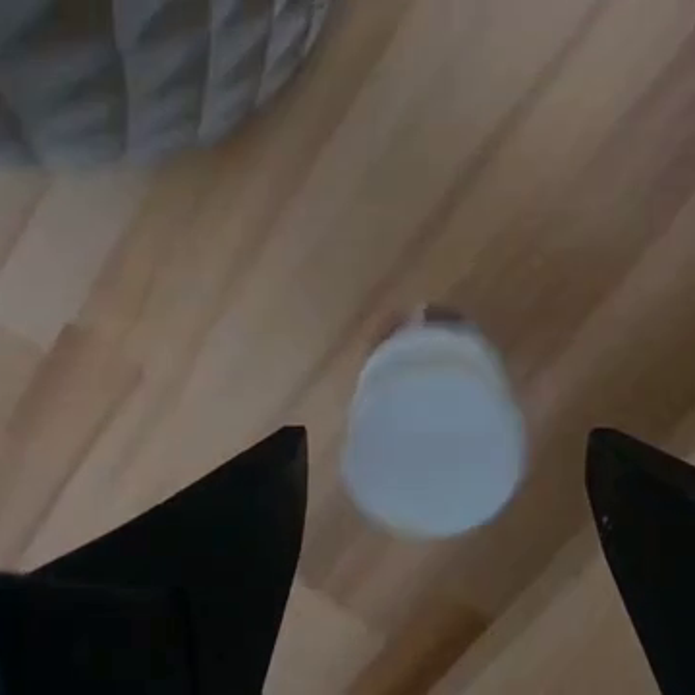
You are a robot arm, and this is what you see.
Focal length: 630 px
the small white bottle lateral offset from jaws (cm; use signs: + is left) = +0.4
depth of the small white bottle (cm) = 11.4
